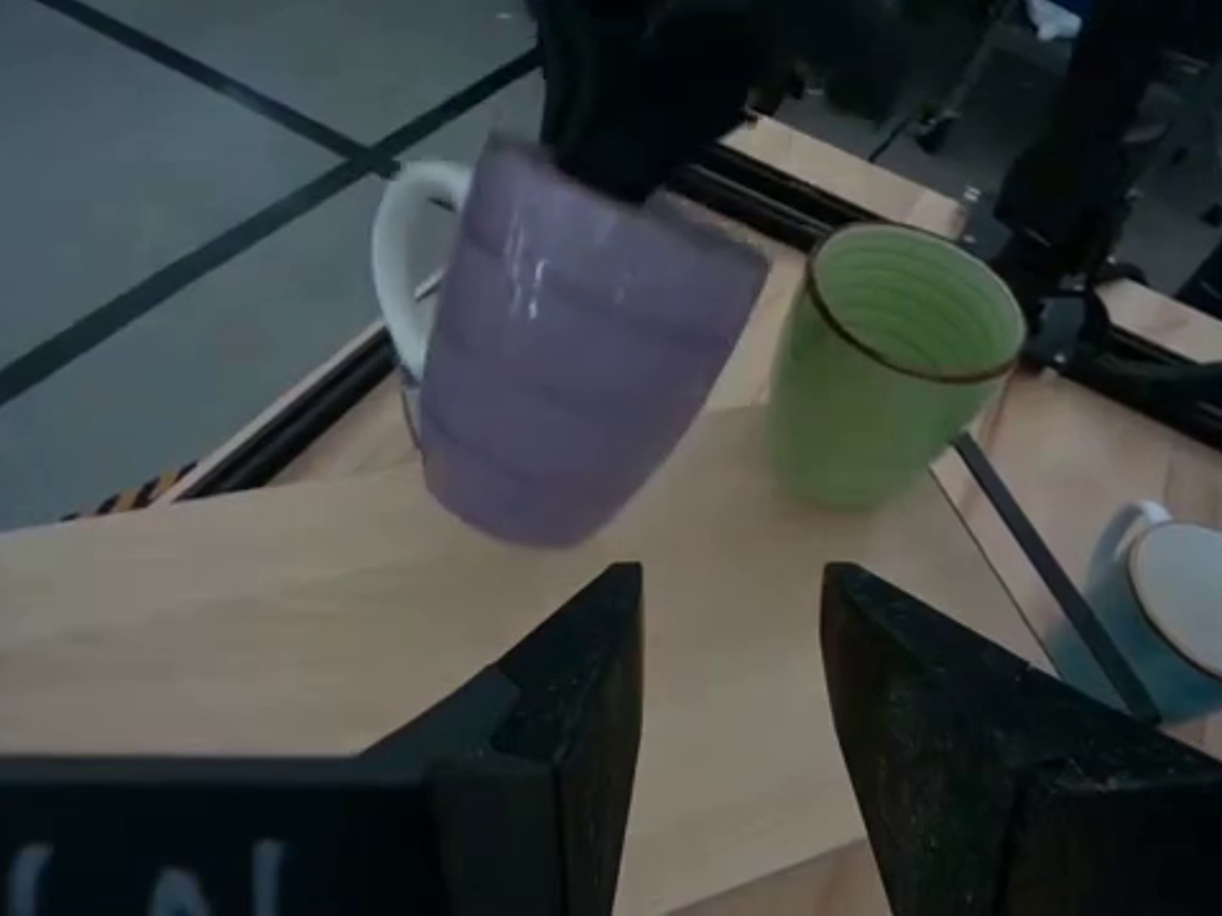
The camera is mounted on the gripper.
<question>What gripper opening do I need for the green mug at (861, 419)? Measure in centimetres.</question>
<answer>7.9 centimetres.</answer>
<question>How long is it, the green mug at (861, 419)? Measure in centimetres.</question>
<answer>11.7 centimetres.</answer>
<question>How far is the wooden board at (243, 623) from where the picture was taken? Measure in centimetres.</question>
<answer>29.4 centimetres.</answer>
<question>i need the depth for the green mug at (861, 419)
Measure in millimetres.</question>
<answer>311 millimetres.</answer>
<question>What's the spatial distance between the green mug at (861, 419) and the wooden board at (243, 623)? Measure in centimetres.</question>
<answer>23.7 centimetres.</answer>
